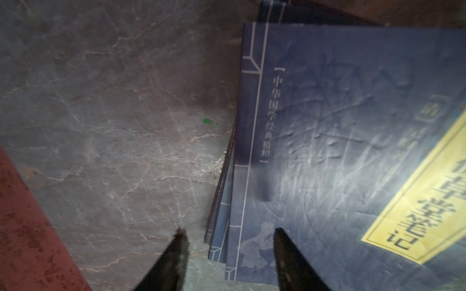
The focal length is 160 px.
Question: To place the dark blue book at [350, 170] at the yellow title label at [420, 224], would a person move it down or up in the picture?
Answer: Down

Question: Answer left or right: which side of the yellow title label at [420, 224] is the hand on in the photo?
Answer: Left

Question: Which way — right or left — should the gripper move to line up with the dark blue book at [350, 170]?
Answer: Right

